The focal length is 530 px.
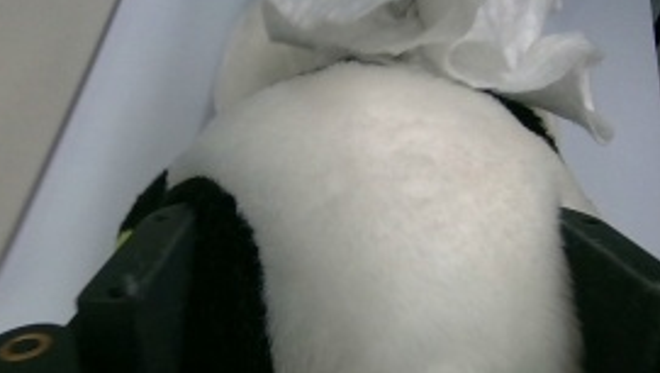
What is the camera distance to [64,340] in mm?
65

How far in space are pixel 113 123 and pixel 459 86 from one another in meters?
0.196

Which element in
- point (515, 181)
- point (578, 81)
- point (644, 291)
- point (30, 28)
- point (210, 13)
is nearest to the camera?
point (644, 291)

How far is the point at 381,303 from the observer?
0.078 meters

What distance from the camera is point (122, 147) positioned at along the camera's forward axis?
0.260 metres

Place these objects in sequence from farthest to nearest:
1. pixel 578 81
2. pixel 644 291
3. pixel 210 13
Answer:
pixel 210 13, pixel 578 81, pixel 644 291

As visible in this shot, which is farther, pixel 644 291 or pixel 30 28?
pixel 30 28

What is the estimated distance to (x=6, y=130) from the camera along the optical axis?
23.3 centimetres

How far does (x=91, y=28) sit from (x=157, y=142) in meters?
0.068

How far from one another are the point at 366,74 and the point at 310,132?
0.067ft

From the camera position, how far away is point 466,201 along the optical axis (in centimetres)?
8.8

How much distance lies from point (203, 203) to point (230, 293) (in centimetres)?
1.7

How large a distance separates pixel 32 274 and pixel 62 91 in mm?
87

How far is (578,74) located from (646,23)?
0.212m

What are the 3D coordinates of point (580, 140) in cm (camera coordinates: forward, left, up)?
(27.0, -12.7, 2.3)

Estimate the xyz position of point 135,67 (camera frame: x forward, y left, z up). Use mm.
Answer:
(277, 102, 62)

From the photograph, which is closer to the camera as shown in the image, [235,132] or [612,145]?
[235,132]

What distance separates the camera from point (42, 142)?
0.802 feet

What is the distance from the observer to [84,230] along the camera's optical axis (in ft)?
0.800

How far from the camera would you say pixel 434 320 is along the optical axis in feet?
0.254

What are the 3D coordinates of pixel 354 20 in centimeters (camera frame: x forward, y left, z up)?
(12.2, -0.5, 3.8)

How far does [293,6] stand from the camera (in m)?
0.117

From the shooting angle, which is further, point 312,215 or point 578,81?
point 578,81
